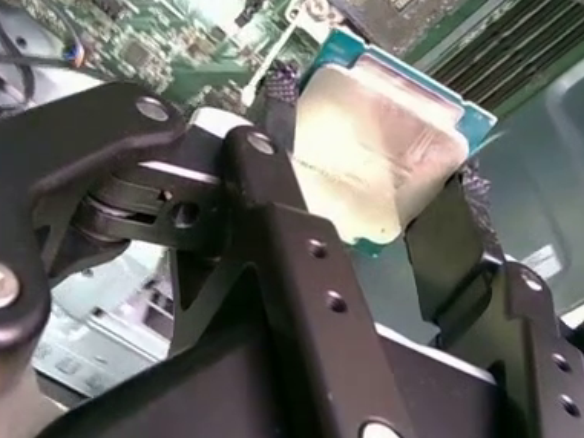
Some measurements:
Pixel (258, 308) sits 8.8 cm from the camera.
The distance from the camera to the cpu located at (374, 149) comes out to 14.2 cm.
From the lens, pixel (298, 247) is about 8.5 cm away.
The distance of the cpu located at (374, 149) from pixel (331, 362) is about 8.1 cm.
